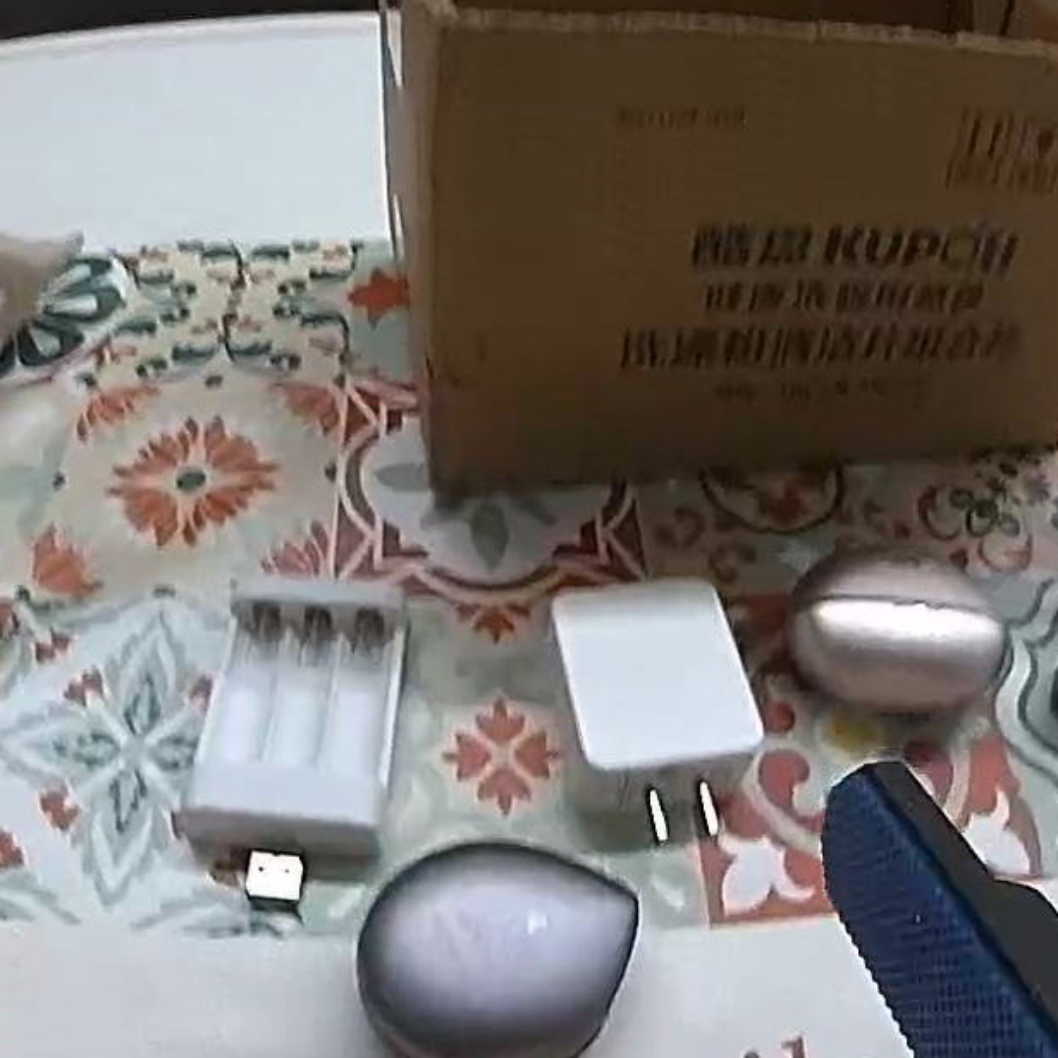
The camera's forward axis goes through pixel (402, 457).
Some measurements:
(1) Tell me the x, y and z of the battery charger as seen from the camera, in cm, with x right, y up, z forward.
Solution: [-2.5, -6.5, 25.0]
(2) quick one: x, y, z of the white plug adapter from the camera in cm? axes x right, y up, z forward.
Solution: [5.9, -5.4, 23.6]
